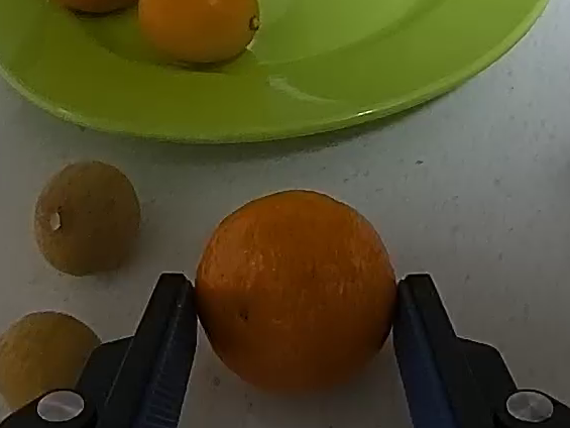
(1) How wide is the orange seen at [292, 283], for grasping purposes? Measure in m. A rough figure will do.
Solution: 0.04 m
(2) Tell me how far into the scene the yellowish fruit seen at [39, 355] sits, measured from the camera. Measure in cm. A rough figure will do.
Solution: 12 cm
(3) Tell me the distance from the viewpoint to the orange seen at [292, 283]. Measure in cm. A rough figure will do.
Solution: 11 cm
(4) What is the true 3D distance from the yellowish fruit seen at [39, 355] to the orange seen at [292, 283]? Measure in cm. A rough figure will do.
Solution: 6 cm
